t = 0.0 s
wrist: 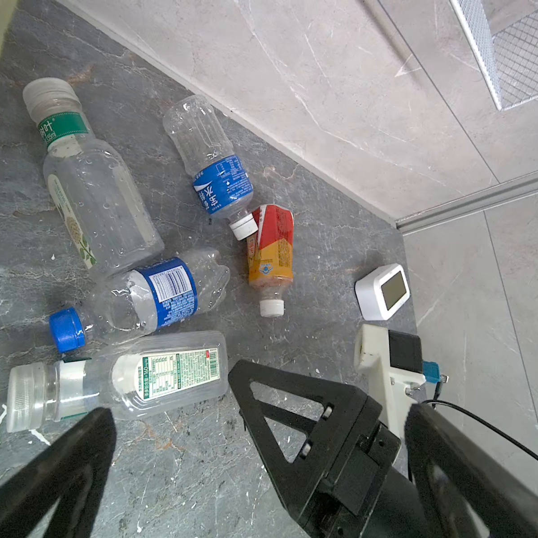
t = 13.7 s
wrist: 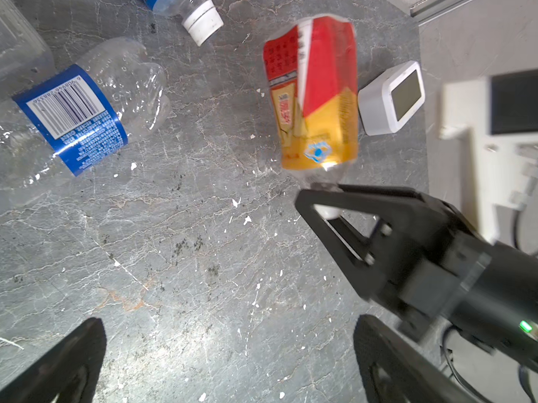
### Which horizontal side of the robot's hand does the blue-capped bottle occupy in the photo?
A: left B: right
A: left

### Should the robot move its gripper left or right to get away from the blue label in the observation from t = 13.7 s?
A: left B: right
B: right

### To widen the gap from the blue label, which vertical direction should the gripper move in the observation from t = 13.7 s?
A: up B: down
B: down

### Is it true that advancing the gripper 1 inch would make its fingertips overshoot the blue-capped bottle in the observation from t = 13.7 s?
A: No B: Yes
A: No

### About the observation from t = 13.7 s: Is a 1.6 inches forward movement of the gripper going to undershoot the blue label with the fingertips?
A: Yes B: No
A: Yes

